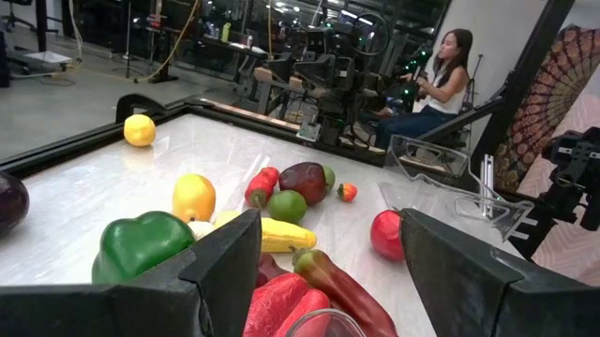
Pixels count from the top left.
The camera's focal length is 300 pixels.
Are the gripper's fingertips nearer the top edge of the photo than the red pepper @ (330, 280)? yes
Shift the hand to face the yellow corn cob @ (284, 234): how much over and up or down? left 3.2 cm / down 13.3 cm
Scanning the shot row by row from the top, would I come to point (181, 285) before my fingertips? no
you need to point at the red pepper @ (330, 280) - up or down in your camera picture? down
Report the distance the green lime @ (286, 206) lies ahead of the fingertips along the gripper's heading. 26.6 cm
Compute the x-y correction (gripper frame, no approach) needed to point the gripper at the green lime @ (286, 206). left 3.3 cm / down 12.5 cm
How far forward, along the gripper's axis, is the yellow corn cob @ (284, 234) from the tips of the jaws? 20.9 cm
